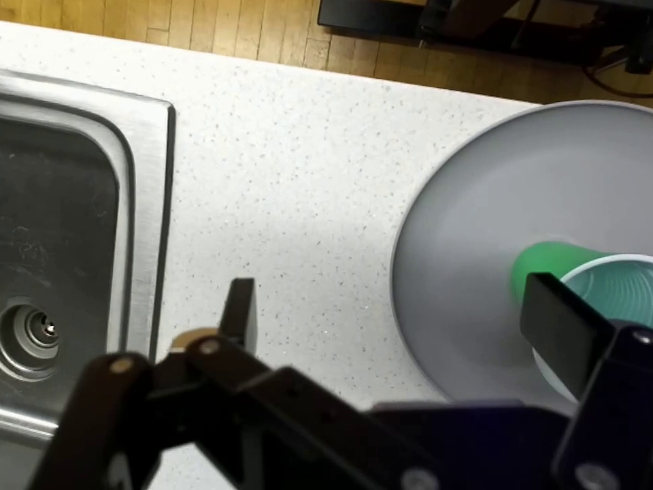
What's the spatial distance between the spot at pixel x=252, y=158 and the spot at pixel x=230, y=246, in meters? 0.079m
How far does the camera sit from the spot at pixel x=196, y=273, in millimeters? 433mm
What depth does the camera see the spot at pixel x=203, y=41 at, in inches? 48.7in
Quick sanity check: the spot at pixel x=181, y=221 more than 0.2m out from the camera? yes
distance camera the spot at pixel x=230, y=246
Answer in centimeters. 42.5cm
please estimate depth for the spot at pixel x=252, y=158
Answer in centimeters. 40.6cm
